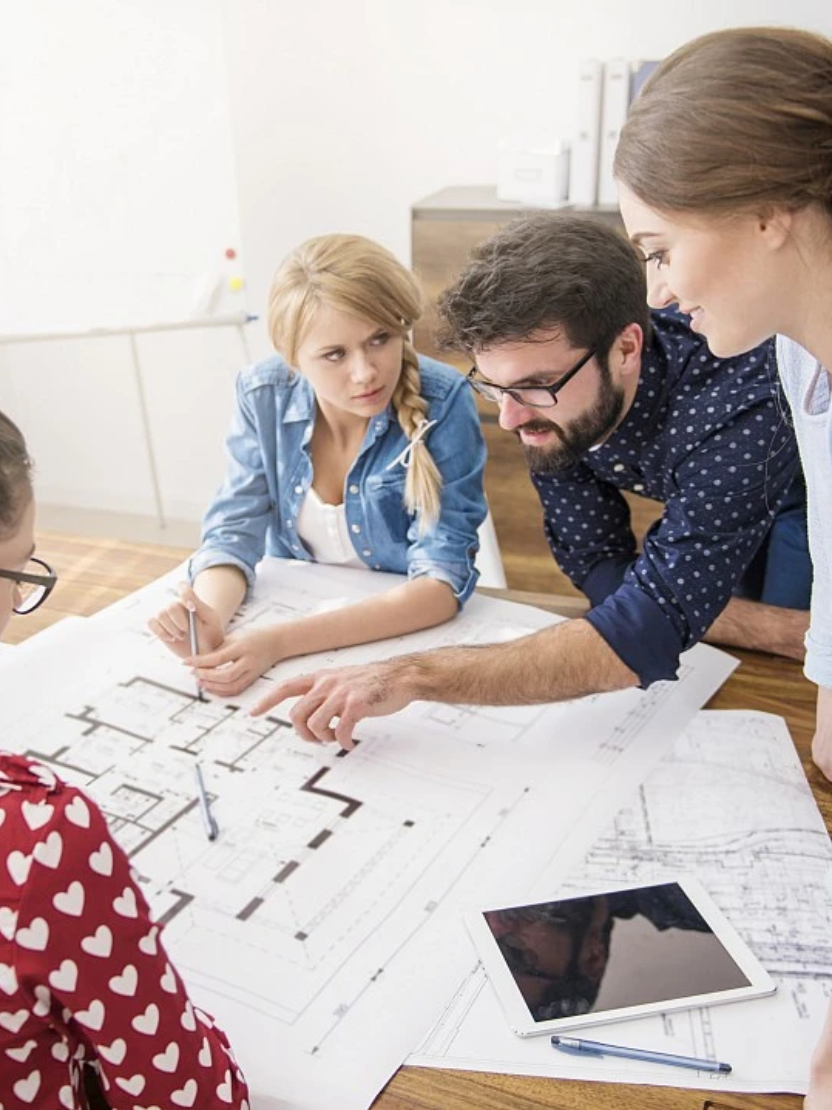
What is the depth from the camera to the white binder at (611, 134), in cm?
260.0
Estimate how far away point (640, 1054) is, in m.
0.847
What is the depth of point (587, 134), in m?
2.639
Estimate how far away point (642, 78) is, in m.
2.555
